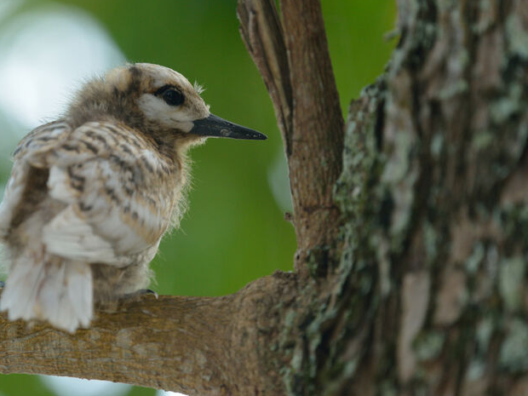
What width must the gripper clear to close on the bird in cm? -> 7.2
